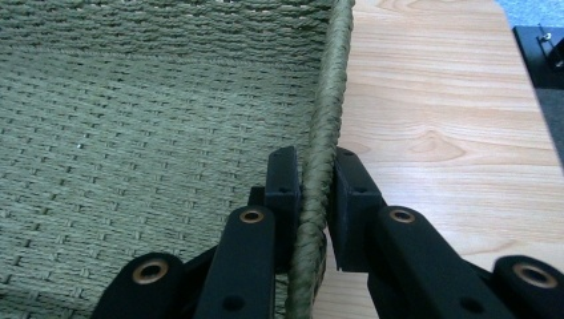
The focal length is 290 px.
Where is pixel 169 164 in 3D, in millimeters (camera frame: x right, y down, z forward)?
(-70, 3, 180)

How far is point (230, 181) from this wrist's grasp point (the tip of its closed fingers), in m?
0.07

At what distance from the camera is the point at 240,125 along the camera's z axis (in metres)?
0.19

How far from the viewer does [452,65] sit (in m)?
0.25

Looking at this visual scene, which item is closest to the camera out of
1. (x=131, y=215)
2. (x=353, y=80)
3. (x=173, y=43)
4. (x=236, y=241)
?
(x=236, y=241)

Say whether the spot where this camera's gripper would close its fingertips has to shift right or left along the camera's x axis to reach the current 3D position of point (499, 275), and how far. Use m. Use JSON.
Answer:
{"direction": "right", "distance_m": 0.034}

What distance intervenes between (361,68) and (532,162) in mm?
143

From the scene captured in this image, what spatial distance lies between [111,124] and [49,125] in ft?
0.17

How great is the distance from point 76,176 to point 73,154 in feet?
0.06

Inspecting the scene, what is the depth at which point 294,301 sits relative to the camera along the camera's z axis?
2.83 inches

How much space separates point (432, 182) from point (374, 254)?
148 mm

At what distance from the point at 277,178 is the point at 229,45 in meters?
0.16

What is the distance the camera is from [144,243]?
154 mm

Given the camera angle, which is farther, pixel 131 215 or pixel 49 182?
pixel 49 182

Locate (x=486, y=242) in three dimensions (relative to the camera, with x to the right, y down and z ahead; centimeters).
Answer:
(12.5, 5.1, 17.6)

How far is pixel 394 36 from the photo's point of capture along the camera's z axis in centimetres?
26.7

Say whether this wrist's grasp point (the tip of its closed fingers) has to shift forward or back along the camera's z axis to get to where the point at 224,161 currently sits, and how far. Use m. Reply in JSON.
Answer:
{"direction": "forward", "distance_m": 0.065}

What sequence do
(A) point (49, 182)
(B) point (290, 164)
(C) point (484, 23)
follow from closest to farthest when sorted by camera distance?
(B) point (290, 164) → (A) point (49, 182) → (C) point (484, 23)

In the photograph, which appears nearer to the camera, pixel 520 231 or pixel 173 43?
pixel 520 231

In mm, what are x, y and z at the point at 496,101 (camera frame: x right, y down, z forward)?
(170, -45, 226)

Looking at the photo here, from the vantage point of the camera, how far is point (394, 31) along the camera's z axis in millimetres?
271

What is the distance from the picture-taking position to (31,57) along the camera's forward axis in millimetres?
254

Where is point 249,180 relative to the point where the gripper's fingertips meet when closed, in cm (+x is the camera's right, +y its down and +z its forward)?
(-2.8, 0.6, 6.0)

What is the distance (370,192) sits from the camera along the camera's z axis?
7.7cm

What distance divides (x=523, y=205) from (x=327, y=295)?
0.14 meters

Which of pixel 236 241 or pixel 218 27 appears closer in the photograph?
pixel 236 241

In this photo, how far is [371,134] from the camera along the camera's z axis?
0.21 meters
